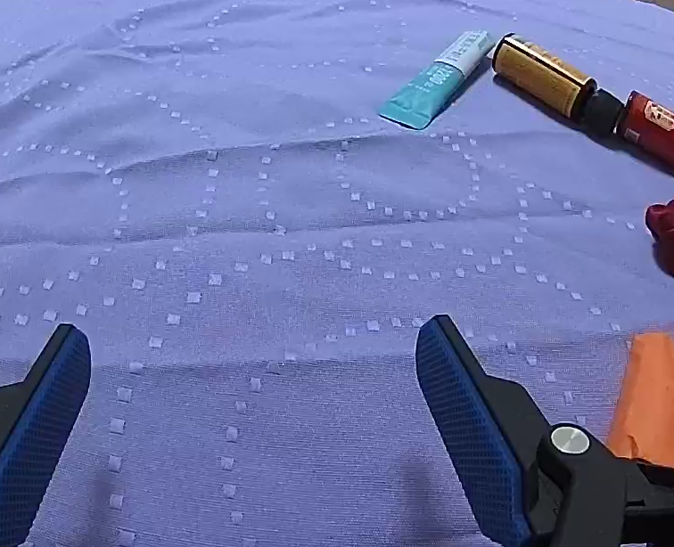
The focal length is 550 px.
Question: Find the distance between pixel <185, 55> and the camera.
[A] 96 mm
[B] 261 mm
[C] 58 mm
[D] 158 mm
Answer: [B] 261 mm

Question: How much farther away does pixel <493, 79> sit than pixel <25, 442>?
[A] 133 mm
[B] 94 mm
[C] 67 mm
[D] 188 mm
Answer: [D] 188 mm

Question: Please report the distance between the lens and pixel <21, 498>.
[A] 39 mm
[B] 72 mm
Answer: [B] 72 mm

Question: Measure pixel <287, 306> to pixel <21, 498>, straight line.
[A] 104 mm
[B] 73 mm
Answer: [A] 104 mm

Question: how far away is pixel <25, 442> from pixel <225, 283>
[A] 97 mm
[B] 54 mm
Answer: [A] 97 mm

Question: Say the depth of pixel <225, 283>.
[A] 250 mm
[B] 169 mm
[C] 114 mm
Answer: [B] 169 mm

